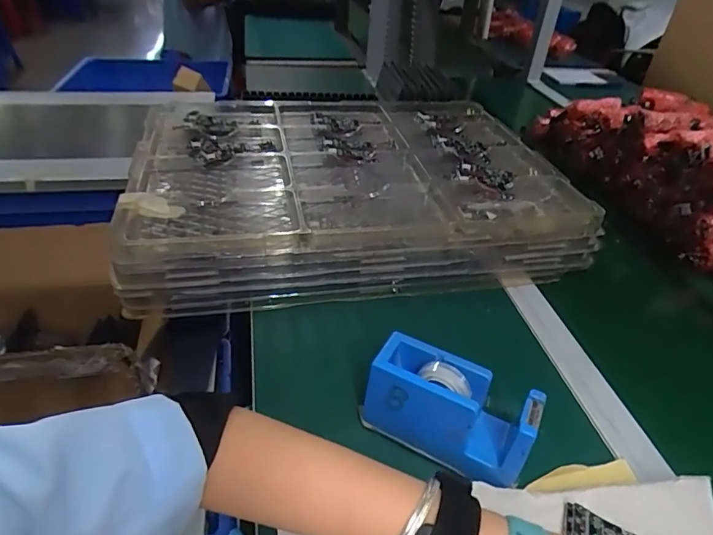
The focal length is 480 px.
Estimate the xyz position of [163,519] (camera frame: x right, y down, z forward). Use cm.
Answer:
(-9.7, 12.6, 23.9)

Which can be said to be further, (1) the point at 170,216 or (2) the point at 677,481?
(1) the point at 170,216

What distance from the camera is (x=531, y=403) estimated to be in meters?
0.354

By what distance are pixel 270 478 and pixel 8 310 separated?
723 millimetres

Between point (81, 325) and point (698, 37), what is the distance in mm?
1755

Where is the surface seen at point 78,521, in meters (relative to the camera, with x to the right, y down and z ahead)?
(-0.121, 0.111, 0.207)

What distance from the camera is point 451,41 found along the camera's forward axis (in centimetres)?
138.1

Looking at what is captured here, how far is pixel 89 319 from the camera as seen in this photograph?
0.768m

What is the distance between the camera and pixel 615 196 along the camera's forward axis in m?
0.787

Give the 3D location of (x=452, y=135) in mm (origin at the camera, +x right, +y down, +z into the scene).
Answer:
(150, -206, 745)

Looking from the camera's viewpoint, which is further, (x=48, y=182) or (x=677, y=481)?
(x=48, y=182)

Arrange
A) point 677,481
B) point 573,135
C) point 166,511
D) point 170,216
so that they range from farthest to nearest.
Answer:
point 573,135 > point 170,216 > point 677,481 > point 166,511

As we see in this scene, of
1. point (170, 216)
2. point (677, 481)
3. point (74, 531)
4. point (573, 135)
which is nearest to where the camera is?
point (74, 531)

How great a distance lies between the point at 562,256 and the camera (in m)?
0.578

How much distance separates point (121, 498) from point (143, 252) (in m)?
0.290

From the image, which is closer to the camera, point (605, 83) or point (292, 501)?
point (292, 501)

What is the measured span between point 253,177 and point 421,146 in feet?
0.805

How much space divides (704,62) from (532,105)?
0.614m

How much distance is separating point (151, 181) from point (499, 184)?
1.456ft

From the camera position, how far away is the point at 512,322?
52.0 cm

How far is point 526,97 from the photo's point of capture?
1.284 meters

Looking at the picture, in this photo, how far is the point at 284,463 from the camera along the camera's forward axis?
26.4 centimetres

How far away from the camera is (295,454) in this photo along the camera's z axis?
268mm
